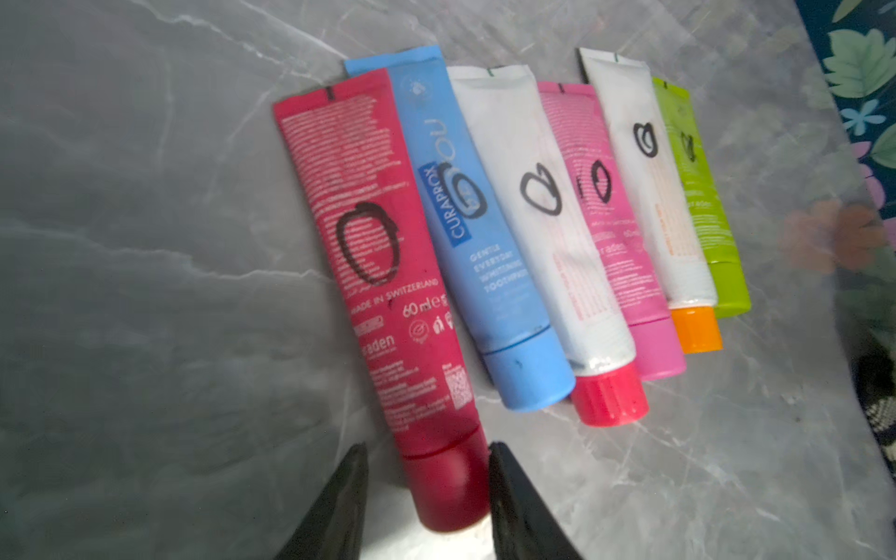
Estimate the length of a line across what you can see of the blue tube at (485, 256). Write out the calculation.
Real size: about 14.7 cm
Endpoints: (390, 54), (554, 402)
Size in the image = sqrt((554 - 390)^2 + (402 - 54)^2) = 385 px
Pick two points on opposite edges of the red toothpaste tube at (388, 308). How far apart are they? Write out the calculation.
Real size: about 3.1 cm
Endpoints: (351, 321), (444, 290)
Size in the image = sqrt((444 - 351)^2 + (321 - 290)^2) = 98 px
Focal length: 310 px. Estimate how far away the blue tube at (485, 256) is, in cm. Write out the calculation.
Depth = focal length * real size / size in the image = 310 * 14.7 / 385 = 11.8 cm
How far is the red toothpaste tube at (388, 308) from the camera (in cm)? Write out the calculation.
Depth = focal length * real size / size in the image = 310 * 3.1 / 98 = 9.8 cm
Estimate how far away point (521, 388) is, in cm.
10.8
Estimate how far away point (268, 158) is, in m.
0.12
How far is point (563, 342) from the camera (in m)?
0.12
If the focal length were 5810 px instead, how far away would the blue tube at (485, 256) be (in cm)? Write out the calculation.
Depth = focal length * real size / size in the image = 5810 * 14.7 / 385 = 221.8 cm
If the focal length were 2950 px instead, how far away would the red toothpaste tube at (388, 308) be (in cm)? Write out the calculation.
Depth = focal length * real size / size in the image = 2950 * 3.1 / 98 = 93.3 cm
